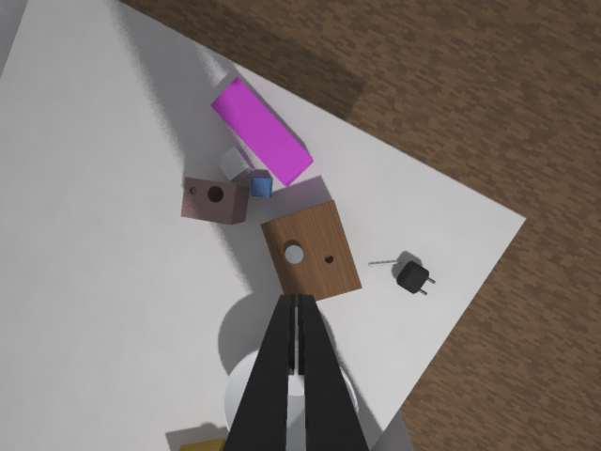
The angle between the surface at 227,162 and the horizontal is 0 degrees.
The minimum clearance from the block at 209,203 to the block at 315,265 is 3 centimeters.
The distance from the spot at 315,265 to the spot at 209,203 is 15 centimeters.
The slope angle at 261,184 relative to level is 0 degrees.
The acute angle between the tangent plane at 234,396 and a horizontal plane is 67 degrees.
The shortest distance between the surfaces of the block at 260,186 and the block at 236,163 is 1 centimeter.
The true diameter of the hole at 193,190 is 1 centimeter.
